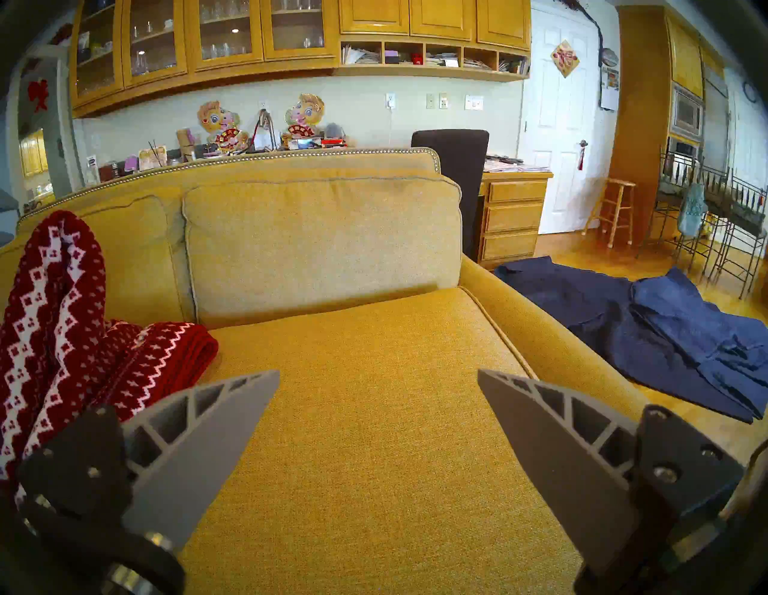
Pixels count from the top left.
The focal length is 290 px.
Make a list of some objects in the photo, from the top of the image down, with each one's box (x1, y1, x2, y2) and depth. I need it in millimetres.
- wooden wall cabinet: [476, 0, 531, 49], 1595 mm
- wooden wall cabinet: [410, 0, 476, 41], 1542 mm
- wooden wall cabinet: [339, 0, 410, 34], 1474 mm
- wooden wall cabinet: [184, 0, 264, 72], 1348 mm
- wooden wall cabinet: [261, 0, 338, 61], 1442 mm
- white door: [518, 9, 600, 234], 2261 mm
- doll-shaped decoration: [283, 94, 324, 140], 1915 mm
- doll-shaped decoration: [198, 101, 249, 155], 1801 mm
- dark brown chair: [411, 129, 489, 261], 1486 mm
- yellow sofa: [0, 149, 647, 594], 278 mm
- wooden drawer desk: [477, 172, 553, 269], 1944 mm

